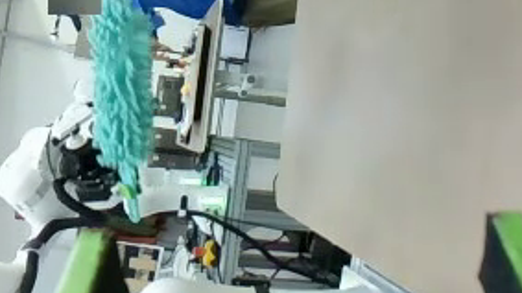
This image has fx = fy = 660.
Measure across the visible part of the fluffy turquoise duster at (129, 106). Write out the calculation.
Physical size: about 8.7 cm
Endpoints: (94, 107), (153, 106)
Apparent size = sqrt((153 - 94)^2 + (107 - 106)^2) = 59 px
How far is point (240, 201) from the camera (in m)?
2.438
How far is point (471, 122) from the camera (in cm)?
59.1
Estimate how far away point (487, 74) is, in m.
0.571
